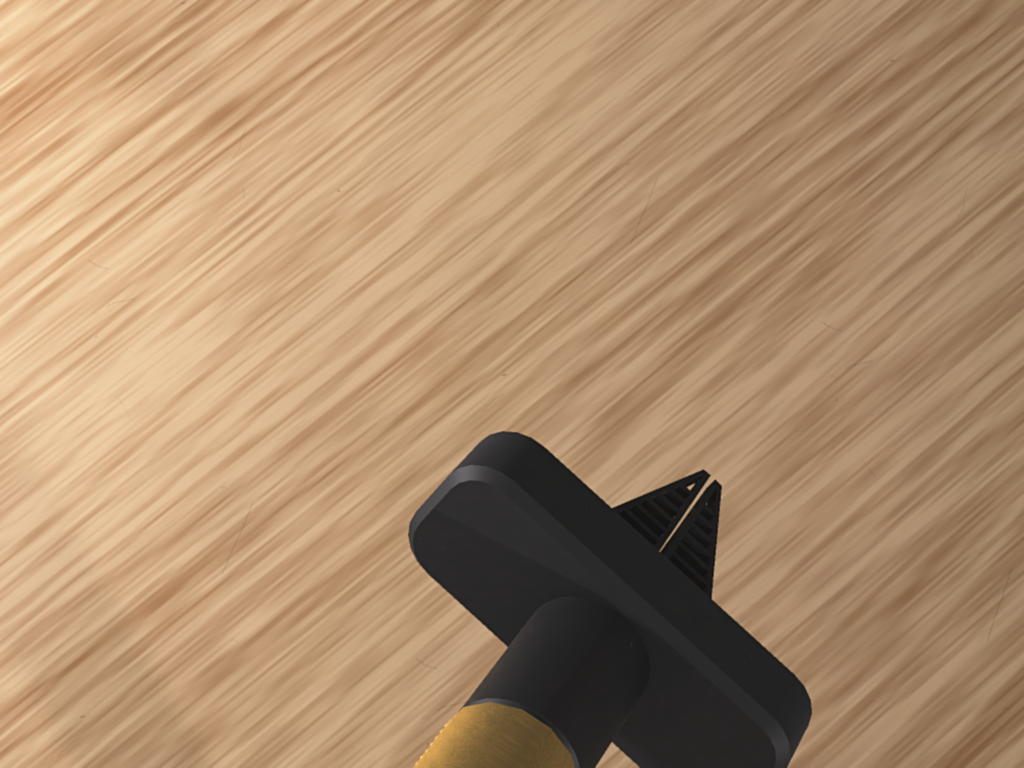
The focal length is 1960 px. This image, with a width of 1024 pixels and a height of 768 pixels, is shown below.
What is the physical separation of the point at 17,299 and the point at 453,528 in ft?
1.219

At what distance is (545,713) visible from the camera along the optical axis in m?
0.554

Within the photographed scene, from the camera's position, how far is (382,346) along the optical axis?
902 mm

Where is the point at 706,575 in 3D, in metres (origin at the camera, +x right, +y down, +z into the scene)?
(0.066, 0.065, 0.661)

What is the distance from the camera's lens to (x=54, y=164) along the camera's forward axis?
3.034ft

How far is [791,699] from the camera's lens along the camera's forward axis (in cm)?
61.0

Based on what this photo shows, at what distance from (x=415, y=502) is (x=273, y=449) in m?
0.069

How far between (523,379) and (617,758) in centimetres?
17.6

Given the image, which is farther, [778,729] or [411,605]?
[411,605]

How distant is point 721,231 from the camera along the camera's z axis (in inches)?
36.04

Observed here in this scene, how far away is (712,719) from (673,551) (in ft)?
0.231

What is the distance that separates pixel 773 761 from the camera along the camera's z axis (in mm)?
602

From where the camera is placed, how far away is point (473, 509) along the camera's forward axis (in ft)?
1.995

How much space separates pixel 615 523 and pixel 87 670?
0.344m

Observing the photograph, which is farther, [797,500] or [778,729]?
[797,500]

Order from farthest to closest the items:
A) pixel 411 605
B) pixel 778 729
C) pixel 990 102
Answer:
1. pixel 990 102
2. pixel 411 605
3. pixel 778 729

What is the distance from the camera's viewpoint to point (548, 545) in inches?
23.69

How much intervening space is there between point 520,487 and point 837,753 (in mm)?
319

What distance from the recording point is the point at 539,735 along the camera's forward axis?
54.7 centimetres

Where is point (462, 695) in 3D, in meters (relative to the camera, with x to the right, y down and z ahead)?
(-0.022, 0.137, 0.863)

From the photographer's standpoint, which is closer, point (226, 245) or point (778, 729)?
point (778, 729)

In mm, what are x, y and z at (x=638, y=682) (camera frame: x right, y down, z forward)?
(38, 91, 594)

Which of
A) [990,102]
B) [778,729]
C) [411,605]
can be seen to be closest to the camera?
[778,729]
